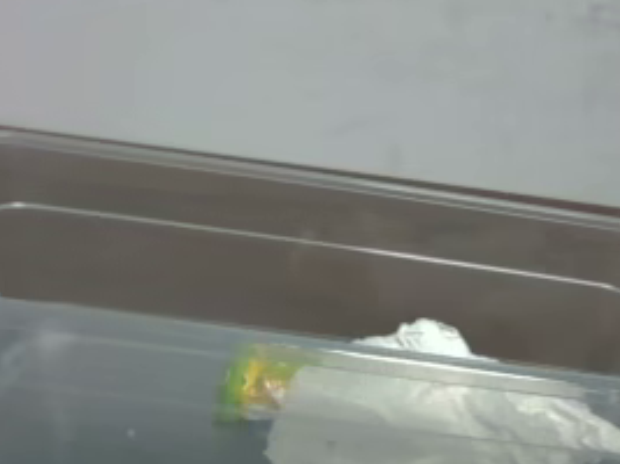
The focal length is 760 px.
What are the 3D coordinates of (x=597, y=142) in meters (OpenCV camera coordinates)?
(0.226, -0.072, 0.573)

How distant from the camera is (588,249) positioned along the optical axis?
328mm

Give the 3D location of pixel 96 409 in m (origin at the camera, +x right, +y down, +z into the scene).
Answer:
(-0.072, 0.062, 0.276)

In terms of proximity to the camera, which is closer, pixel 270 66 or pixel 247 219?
pixel 247 219

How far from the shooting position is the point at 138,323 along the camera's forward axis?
249mm

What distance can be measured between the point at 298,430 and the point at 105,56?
1.461 ft

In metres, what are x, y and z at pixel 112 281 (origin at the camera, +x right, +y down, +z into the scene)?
(-0.093, 0.025, 0.395)

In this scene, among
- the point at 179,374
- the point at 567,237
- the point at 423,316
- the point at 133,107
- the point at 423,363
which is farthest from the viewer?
the point at 133,107

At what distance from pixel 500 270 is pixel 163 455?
0.16 m

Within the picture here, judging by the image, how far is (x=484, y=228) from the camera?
33.7 centimetres

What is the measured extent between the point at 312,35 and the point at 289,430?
39.1 centimetres

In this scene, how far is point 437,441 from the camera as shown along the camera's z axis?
0.26m

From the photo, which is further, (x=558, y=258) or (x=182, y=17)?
(x=182, y=17)

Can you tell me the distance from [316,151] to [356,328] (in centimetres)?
27.9

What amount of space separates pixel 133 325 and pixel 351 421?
0.249 feet

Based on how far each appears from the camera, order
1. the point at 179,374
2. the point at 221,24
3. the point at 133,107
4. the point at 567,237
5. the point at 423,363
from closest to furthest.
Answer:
the point at 423,363, the point at 179,374, the point at 567,237, the point at 221,24, the point at 133,107

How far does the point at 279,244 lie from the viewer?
364mm

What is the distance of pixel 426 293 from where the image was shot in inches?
13.99

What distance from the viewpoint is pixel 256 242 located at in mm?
366

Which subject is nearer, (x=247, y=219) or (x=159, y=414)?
(x=159, y=414)

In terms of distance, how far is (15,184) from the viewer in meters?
0.37

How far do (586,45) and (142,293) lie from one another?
1.197 feet

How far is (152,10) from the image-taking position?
612 millimetres
